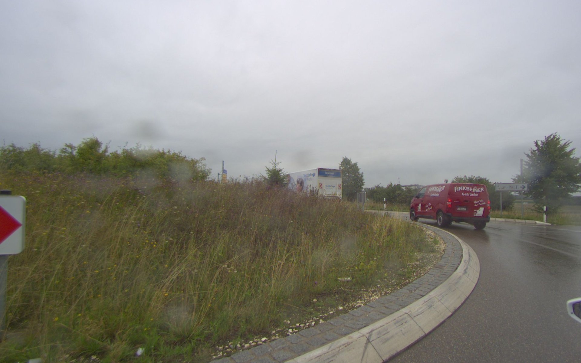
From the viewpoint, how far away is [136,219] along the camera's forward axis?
565 centimetres

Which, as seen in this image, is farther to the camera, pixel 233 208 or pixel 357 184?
pixel 357 184

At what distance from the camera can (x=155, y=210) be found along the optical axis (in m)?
5.76

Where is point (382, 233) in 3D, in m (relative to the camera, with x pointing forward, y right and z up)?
(7.55, 2.26, -1.23)

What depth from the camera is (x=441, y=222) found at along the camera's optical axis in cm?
1284

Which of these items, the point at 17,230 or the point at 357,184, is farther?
the point at 357,184

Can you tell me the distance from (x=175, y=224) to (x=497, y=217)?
21.3m

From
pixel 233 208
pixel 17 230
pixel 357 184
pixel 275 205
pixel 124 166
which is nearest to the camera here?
pixel 17 230

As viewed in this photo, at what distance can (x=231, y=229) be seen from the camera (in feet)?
17.6

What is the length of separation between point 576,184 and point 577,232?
1621 cm

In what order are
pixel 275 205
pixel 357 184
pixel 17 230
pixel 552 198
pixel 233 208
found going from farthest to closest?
pixel 357 184
pixel 552 198
pixel 275 205
pixel 233 208
pixel 17 230

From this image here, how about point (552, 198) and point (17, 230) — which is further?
point (552, 198)

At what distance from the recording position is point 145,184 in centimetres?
689

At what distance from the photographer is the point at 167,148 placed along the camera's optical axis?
1454cm

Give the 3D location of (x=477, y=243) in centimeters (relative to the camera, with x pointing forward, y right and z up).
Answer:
(857, 531, -164)

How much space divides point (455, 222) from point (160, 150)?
13.0 m

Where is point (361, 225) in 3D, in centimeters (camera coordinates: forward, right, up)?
(975, 224, -132)

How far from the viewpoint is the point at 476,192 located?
1234 centimetres

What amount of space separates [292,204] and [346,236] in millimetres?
1860

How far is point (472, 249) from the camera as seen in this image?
7.61 m

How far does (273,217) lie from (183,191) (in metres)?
2.32

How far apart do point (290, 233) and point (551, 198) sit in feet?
88.2

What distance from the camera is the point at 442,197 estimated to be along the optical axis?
12945 millimetres
